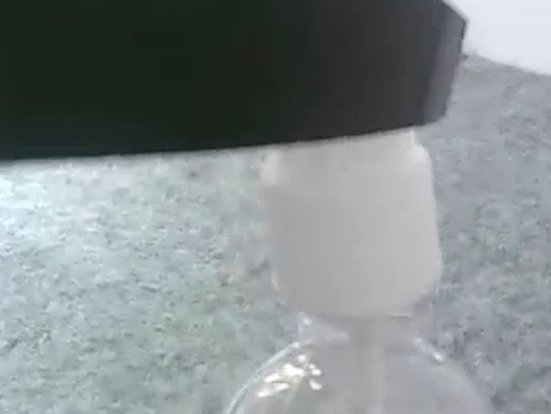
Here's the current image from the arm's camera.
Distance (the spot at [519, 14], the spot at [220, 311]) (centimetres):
28
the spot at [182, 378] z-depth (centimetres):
30
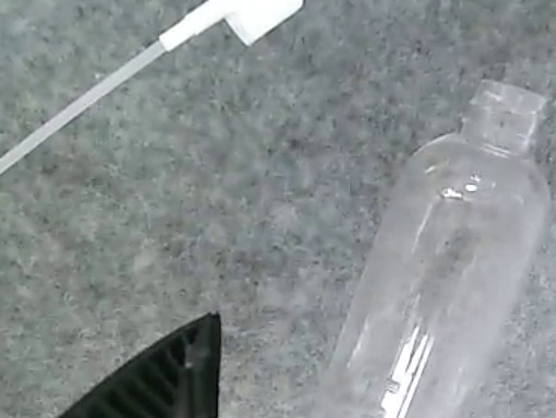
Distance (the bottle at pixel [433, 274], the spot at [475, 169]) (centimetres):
4
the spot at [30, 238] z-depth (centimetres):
19
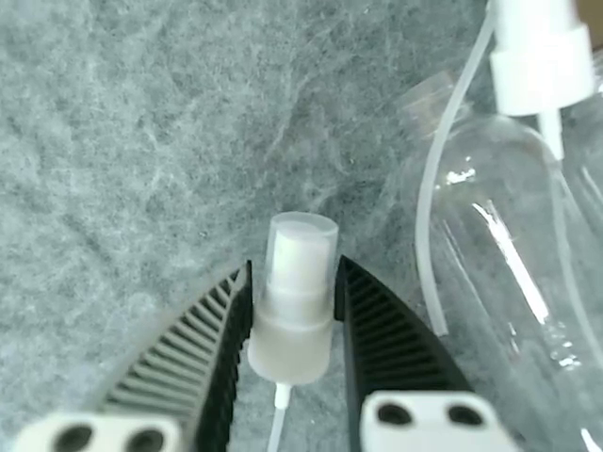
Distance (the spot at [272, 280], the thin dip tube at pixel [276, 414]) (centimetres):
5
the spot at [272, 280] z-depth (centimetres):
12
